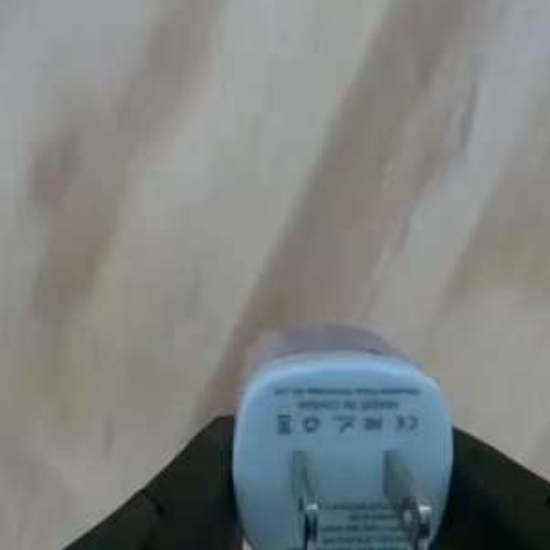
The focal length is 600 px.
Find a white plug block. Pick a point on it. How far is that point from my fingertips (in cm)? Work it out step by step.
Where the fingertips would meet: pixel (323, 436), depth: about 11.0 cm
White plug block: pixel (343, 423), depth: about 7.8 cm
Forward = object depth - fingertip depth = 7.8 - 11.0 = -3.2 cm
Right of the fingertips: about 0.0 cm
Down from the fingertips: about -0.7 cm
Total distance = sqrt(forward^2 + right^2 + down^2) = sqrt((-3.2)^2 + 0.0^2 + (-0.7)^2) = 3.3 cm
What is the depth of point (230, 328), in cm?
14.3
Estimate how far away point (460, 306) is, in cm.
15.7
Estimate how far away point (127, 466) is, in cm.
14.1
